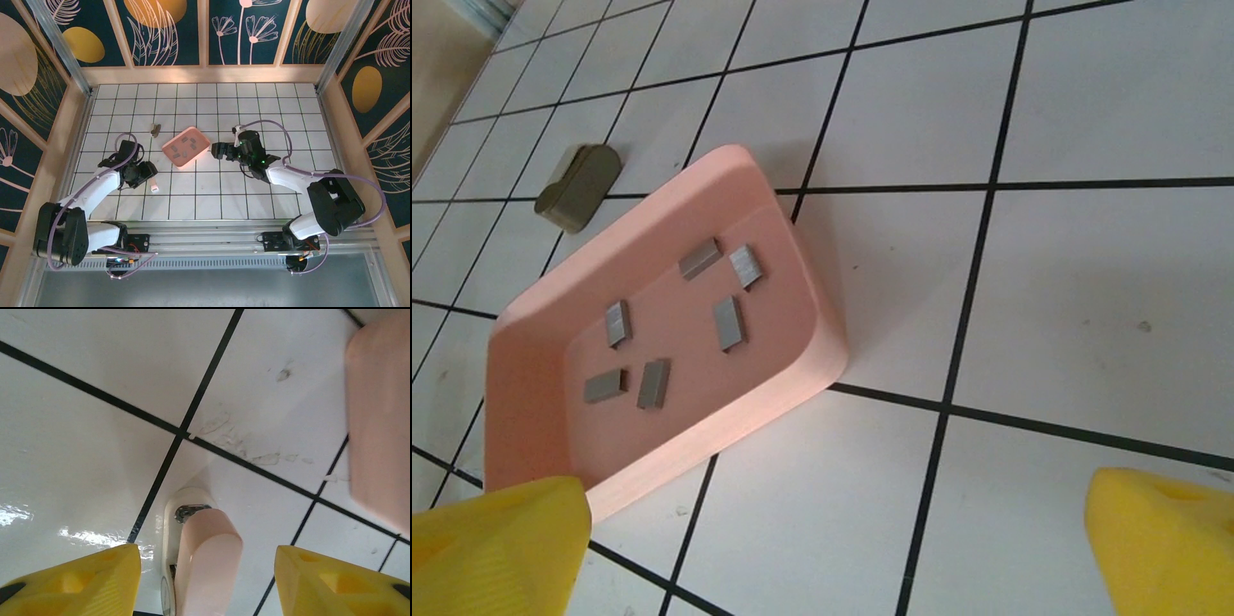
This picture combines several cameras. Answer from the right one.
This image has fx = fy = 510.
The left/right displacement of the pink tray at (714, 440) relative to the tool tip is 4.8cm left.
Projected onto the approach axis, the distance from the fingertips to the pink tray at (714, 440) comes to 9.9cm.
